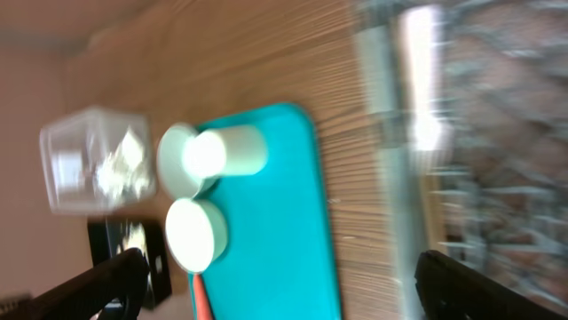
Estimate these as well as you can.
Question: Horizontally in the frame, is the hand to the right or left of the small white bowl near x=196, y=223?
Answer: right

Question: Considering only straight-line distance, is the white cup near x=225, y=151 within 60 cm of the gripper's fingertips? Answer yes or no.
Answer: Yes.

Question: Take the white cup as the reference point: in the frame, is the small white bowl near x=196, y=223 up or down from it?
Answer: down

